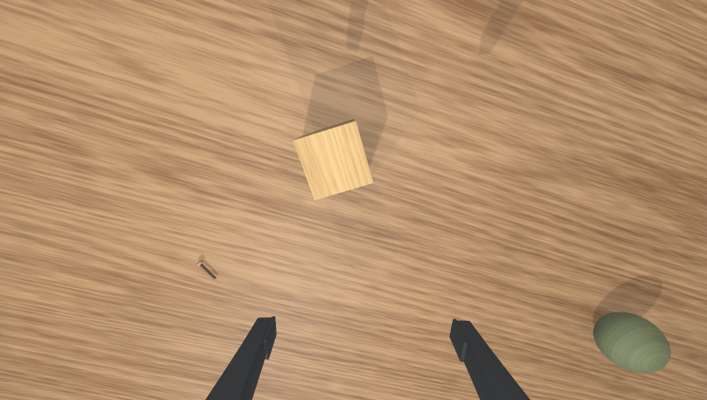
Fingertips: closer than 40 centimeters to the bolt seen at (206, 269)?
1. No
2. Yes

2

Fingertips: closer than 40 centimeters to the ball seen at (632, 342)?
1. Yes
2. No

1

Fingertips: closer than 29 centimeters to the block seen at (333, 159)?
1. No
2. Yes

2

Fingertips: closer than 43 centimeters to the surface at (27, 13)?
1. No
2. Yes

2

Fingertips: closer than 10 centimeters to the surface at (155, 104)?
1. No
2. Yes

1

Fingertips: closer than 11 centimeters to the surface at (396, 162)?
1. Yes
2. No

2

